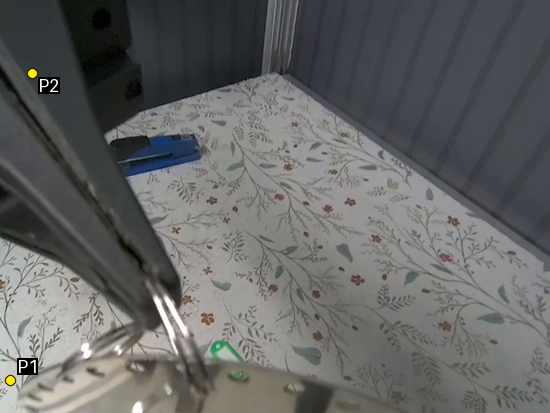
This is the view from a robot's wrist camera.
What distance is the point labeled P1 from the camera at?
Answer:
14.0 inches
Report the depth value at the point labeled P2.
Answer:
2.8 inches
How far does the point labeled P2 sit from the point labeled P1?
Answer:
16.5 inches
